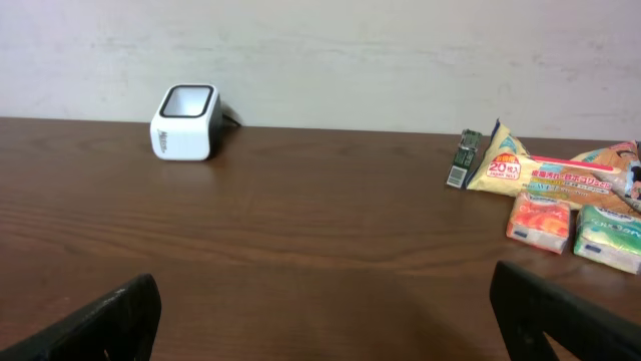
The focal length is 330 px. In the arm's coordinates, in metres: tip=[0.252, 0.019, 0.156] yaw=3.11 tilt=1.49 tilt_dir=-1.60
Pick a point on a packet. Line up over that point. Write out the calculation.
Packet: pixel (608, 230)
Where the gripper would land: below the picture
Gap right in the picture ~ 0.300 m
Gap up in the picture ~ 0.200 m
Picture right, in the arm's axes = (cos(yaw), sin(yaw)) = (cos(3.11), sin(3.11)) = (-1.000, 0.032)
Picture up, in the arm's axes = (-sin(yaw), cos(yaw)) = (-0.032, -1.000)
Move = gap right * picture right + gap up * picture up = 0.300 * (-1.000, 0.032) + 0.200 * (-0.032, -1.000) = (-0.306, -0.190) m
Target = tip + move = (0.252, 0.019) + (-0.306, -0.190) = (-0.054, -0.171) m
Length of the move = sqrt((-0.306)**2 + (-0.190)**2) = 0.360 m
Already lined up (within 0.02 m)? 0.360 >= 0.02, so no
